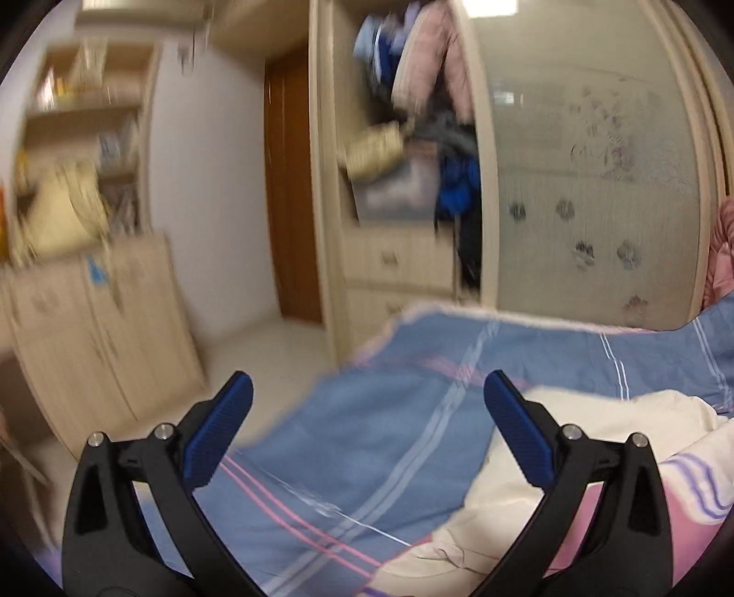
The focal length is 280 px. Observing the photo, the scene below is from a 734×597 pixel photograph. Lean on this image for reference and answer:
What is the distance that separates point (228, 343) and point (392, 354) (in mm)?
1596

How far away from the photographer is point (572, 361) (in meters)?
0.42

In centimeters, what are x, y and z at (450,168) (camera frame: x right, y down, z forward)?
(27.0, -40.4, 80.1)

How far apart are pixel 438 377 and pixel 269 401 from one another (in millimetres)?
1013

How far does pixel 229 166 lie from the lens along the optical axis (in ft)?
5.03

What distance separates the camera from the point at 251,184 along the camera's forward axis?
1.70 meters

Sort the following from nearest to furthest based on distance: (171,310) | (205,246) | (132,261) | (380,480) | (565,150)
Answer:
(380,480) → (565,150) → (132,261) → (171,310) → (205,246)

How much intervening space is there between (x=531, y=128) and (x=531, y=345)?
0.59 metres

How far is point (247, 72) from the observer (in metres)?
1.40

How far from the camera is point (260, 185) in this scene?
1768 millimetres

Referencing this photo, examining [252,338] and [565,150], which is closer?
[565,150]

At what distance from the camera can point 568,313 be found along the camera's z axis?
0.67 metres

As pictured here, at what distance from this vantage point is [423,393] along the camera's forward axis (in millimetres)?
401

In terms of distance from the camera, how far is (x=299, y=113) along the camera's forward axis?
5.008 feet

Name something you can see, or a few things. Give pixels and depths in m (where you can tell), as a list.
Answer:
- frosted flowered door (596,184): 0.533 m
- blue bedspread (367,436): 0.323 m
- wooden cabinet (100,331)

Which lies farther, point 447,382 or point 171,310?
point 171,310

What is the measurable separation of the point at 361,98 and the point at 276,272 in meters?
1.38

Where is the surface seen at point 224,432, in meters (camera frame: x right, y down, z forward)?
(-0.047, 0.046, 0.079)
